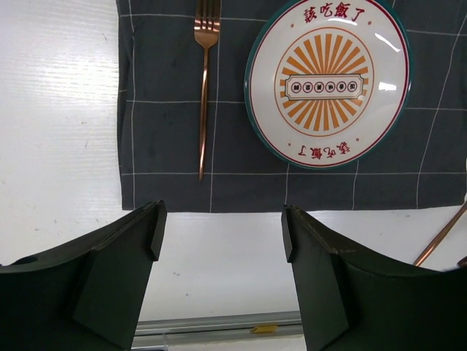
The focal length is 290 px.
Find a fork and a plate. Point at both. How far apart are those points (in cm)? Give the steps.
Fork: at (201, 25), depth ~ 30.2 cm
Plate: at (328, 73), depth ~ 33.8 cm
Difference across the image ~ 15.1 cm
Depth difference = 33.8 - 30.2 = 3.6 cm
Total distance = sqrt(difference across the image**2 + depth difference**2) = sqrt(15.1**2 + 3.6**2) = 15.5 cm
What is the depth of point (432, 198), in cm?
41.2
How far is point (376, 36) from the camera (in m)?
0.323
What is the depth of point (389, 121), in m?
0.351
